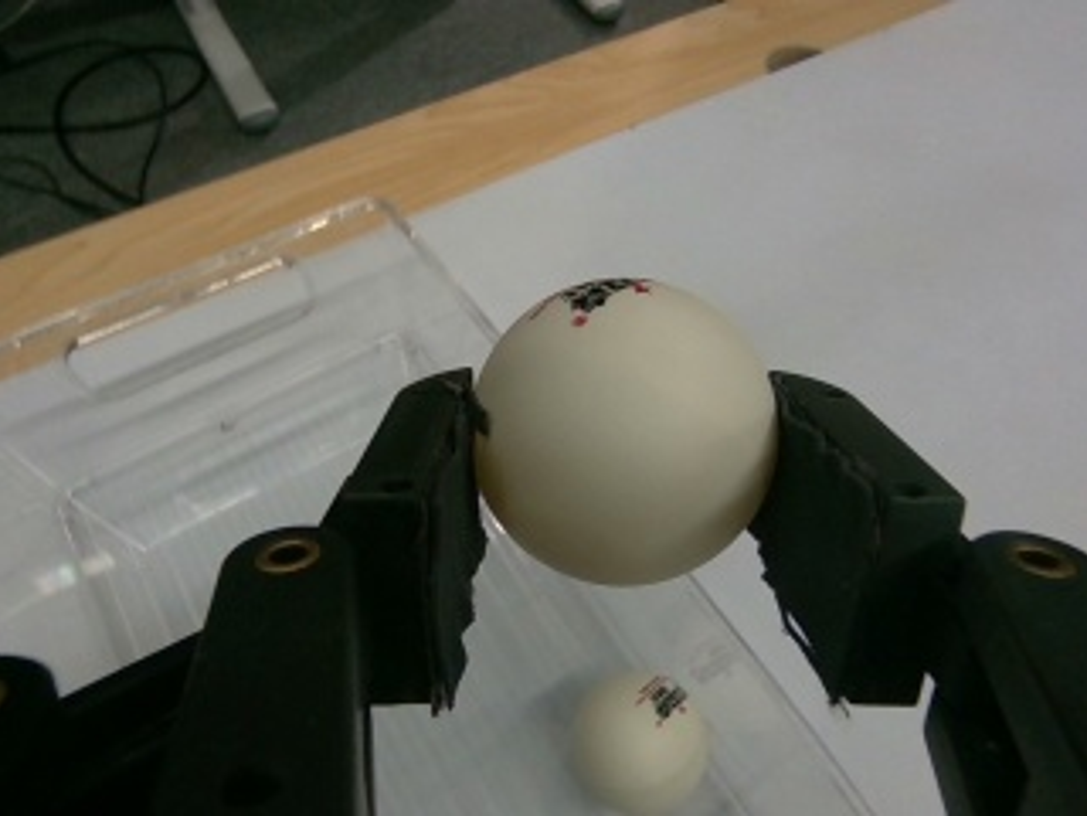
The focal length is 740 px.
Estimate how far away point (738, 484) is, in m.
0.090
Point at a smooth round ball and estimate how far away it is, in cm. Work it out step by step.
Position in the image: (643, 736)
Edges: (575, 744), (708, 744)
Apparent span = 708 − 575 = 133 px
True span ≈ 3.8 cm
Distance = focal length × true span ÷ apparent span = 740 × 3.8 ÷ 133 = 21.1 cm
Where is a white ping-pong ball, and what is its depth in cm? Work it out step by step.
Position in the image: (562, 467)
Edges: (487, 431), (772, 431)
Apparent span = 772 − 487 = 285 px
True span ≈ 3.6 cm
Distance = focal length × true span ÷ apparent span = 740 × 3.6 ÷ 285 = 9.3 cm
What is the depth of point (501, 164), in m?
0.416
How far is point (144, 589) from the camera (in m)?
0.262
